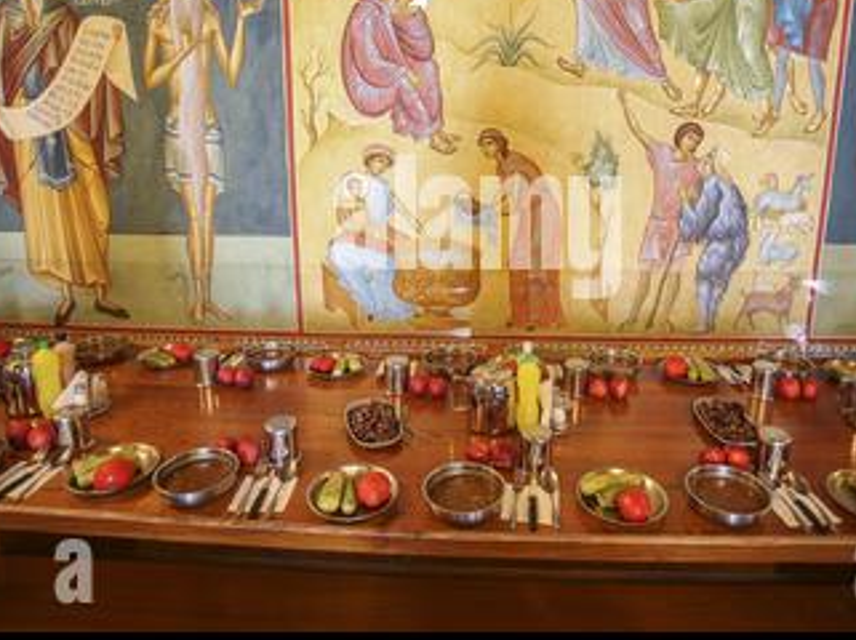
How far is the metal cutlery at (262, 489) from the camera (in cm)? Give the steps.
Edges: (271, 467), (251, 518)
True size ~ 20.5 cm
Apparent size = sqrt((271 - 251)**2 + (518 - 467)**2) = 55 px
Focal length ~ 610 px
Depth = focal length * true size / apparent size = 610 * 20.5 / 55 = 227.4 cm
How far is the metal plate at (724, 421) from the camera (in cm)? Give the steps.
Edges: (695, 422), (753, 422)
True size ~ 25.8 cm
Apparent size = 753 - 695 = 58 px
Depth = focal length * true size / apparent size = 610 * 25.8 / 58 = 271.3 cm
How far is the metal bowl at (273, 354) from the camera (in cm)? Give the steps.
Edges: (244, 356), (296, 354)
True size ~ 28.5 cm
Apparent size = sqrt((296 - 244)**2 + (356 - 354)**2) = 52 px
Depth = focal length * true size / apparent size = 610 * 28.5 / 52 = 334.3 cm
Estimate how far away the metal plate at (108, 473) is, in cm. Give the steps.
Edges: (66, 484), (161, 457)
True size ~ 39.2 cm
Apparent size = sqrt((161 - 66)**2 + (484 - 457)**2) = 99 px
Depth = focal length * true size / apparent size = 610 * 39.2 / 99 = 241.5 cm
